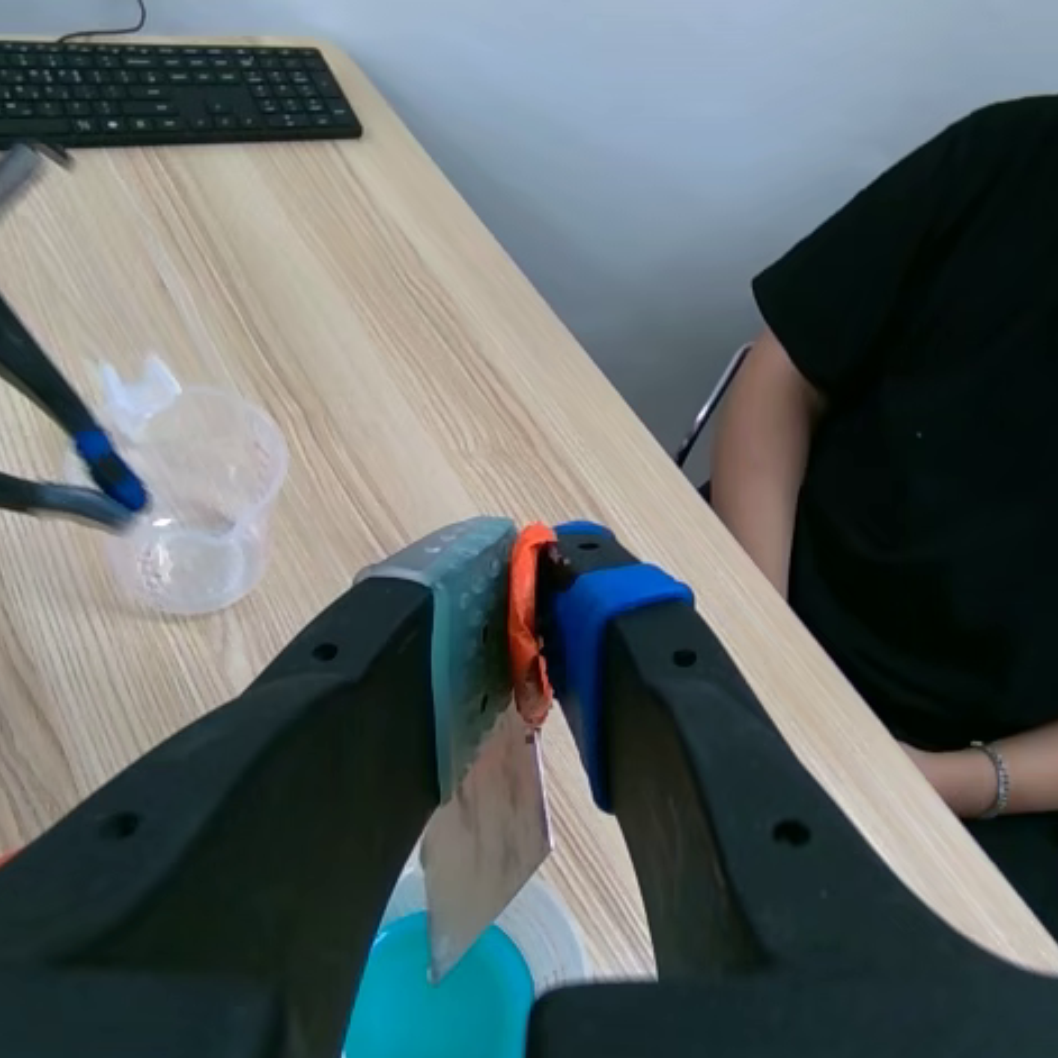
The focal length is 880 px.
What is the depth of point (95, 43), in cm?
69.2
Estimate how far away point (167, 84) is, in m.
0.690
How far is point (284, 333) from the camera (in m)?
0.588
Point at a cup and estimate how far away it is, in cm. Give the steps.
Pixel: (205, 450)
Edge pixels: (193, 388), (201, 612)
Size in the image = sqrt((201 - 193)^2 + (612 - 388)^2) = 224 px
Physical size ≈ 11.3 cm
Distance = focal length * physical size / size in the image = 880 * 11.3 / 224 = 44.4 cm
